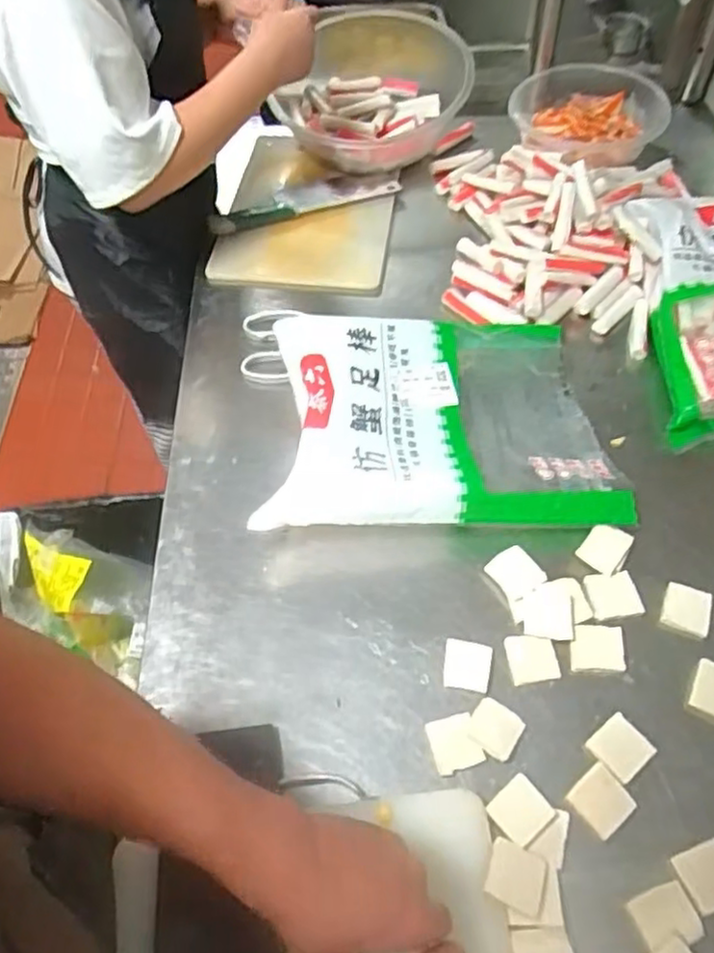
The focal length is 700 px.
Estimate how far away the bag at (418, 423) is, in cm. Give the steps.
Edge pixels: (248, 519), (636, 515)
Actual span ≈ 41.1 cm
Apparent span = sqrt((636 - 248)^2 + (519 - 515)^2) = 388 px
Depth = focal length * actual span / apparent span = 700 * 41.1 / 388 = 74.1 cm
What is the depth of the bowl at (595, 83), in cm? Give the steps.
Edge pixels: (507, 113), (672, 113)
Actual span ≈ 24.8 cm
Apparent span = 672 - 507 = 165 px
Depth = focal length * actual span / apparent span = 700 * 24.8 / 165 = 105.2 cm
